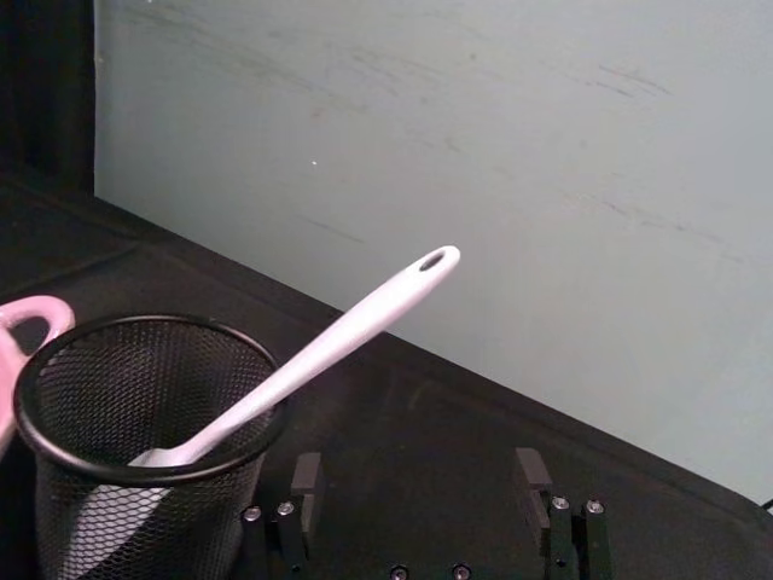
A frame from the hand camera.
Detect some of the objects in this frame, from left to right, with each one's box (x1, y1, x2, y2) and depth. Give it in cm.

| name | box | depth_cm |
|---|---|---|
| black mesh cup | [14, 315, 286, 580] | 19.8 |
| white spatula | [59, 246, 460, 580] | 14.3 |

